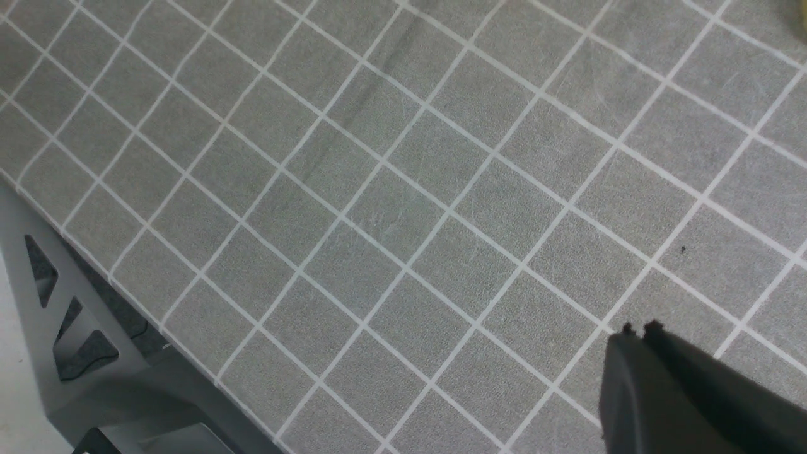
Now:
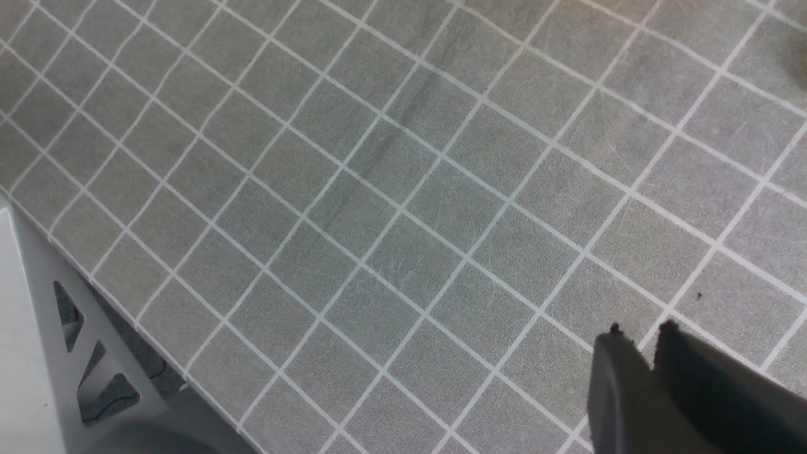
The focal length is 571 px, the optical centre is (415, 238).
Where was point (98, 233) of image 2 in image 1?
[68, 184]
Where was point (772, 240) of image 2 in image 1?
[759, 193]
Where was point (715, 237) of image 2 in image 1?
[701, 190]
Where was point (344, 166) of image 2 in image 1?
[324, 116]
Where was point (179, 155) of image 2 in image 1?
[151, 102]
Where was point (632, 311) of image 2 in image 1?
[615, 265]
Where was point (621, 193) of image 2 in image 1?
[608, 145]
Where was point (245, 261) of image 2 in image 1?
[221, 213]
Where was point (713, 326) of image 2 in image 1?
[696, 280]
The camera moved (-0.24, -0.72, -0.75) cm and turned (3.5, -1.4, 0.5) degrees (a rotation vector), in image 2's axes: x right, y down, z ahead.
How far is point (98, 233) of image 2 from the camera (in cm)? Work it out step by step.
In image 1: (68, 184)
Lens distortion: small
Corrected for the turn = (68, 184) rotated by (-3.5, 1.4, -0.5) degrees = (88, 222)
Disparity in y = 222 - 233 = -11 px
Pixels from centre = 222 - 238 = -16 px
Depth = (focal length * move down - pixels from centre * move ahead) / disparity = (571 * (-0.72) - (-16) * (-0.75)) / (-11) = (-411.12 - 12) / (-11) = -423.12 / (-11) = 38.5 cm
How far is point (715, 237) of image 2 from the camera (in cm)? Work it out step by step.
In image 1: (701, 190)
Lens distortion: small
Corrected for the turn = (701, 190) rotated by (-3.5, 1.4, -0.5) degrees = (717, 222)
Disparity in y = 222 - 237 = -15 px
Pixels from centre = 222 - 238 = -16 px
Depth = (focal length * move down - pixels from centre * move ahead) / disparity = (571 * (-0.72) - (-16) * (-0.75)) / (-15) = (-411.12 - 12) / (-15) = -423.12 / (-15) = 28.2 cm
